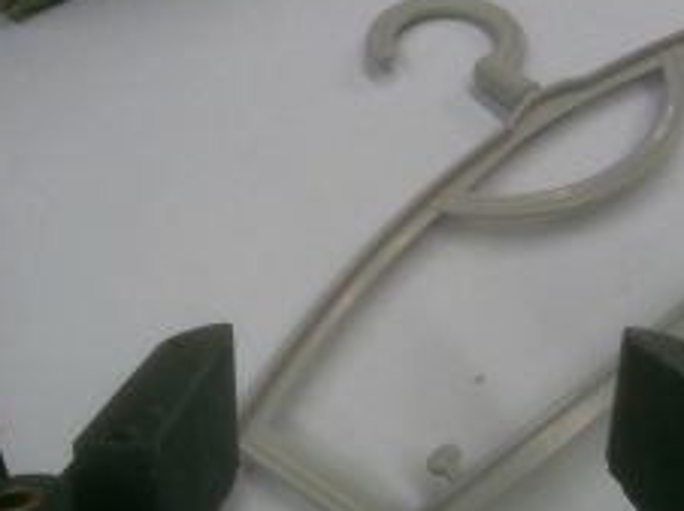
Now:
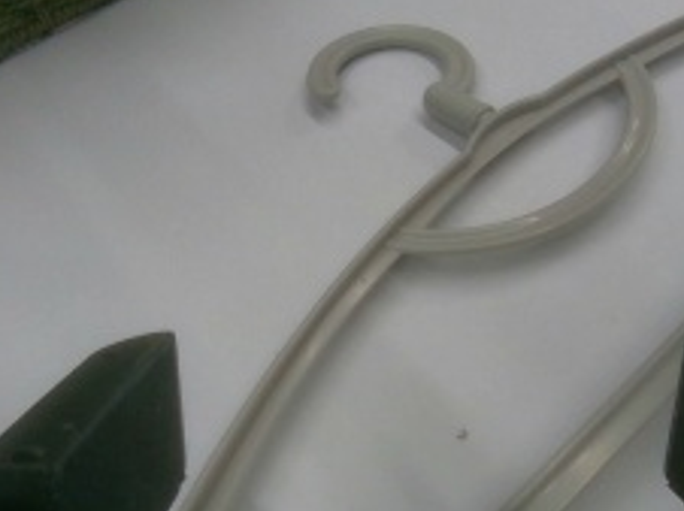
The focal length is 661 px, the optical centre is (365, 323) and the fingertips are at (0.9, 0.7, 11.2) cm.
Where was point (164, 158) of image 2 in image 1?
[228, 104]
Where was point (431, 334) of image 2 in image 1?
[460, 288]
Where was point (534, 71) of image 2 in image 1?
[583, 49]
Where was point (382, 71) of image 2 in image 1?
[438, 37]
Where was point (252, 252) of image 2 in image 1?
[303, 199]
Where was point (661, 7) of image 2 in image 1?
out of view
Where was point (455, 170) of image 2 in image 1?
[497, 141]
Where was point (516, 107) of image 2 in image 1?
[559, 86]
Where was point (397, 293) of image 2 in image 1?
[433, 248]
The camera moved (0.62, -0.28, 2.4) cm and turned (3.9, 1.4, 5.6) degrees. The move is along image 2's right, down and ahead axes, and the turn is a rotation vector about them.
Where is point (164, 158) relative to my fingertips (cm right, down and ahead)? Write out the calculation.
Match in image 1: (228, 104)
Lens distortion: small
With the camera's turn undone = (228, 104) rotated by (-3.9, -1.4, -5.6) degrees = (196, 167)
Disparity in x = 196 - 164 = 32 px
Pixels from centre = 196 - 365 = -169 px
Depth = (focal length * move right - pixels from centre * move ahead) / disparity = (661 * 0.62 - (-169) * 2.4) / 32 = (409.82 - (-405.6)) / 32 = 815.42 / 32 = 25.5 cm
Right of the camera = (x - centre x) * depth / focal length = (164 - 365) * 25.5 / 661 = -7.8 cm
Down from the camera = (y - centre y) * depth / focal length = (158 - 323) * 25.5 / 661 = -6.4 cm
From the fingertips = (right, down, depth) - fingertips = (-7.8, -6.4, 25.5) - (0.9, 0.7, 11.2) = (-8.7, -7.1, 14.3) cm
If I closed now, would that point be between the fingertips? no
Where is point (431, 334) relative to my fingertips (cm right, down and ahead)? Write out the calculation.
Match in image 1: (460, 288)
Lens distortion: small
With the camera's turn undone = (460, 288) rotated by (-3.9, -1.4, -5.6) degrees = (442, 325)
Disparity in x = 442 - 431 = 11 px
Pixels from centre = 442 - 365 = 77 px
Depth = (focal length * move right - pixels from centre * move ahead) / disparity = (661 * 0.62 - 77 * 2.4) / 11 = (409.82 - 184.8) / 11 = 225.02 / 11 = 20.5 cm
Right of the camera = (x - centre x) * depth / focal length = (431 - 365) * 20.5 / 661 = 2.0 cm
Down from the camera = (y - centre y) * depth / focal length = (334 - 323) * 20.5 / 661 = 0.3 cm
From the fingertips = (right, down, depth) - fingertips = (2.0, 0.3, 20.5) - (0.9, 0.7, 11.2) = (1.1, -0.4, 9.3) cm
If I closed now, would that point be between the fingertips? no
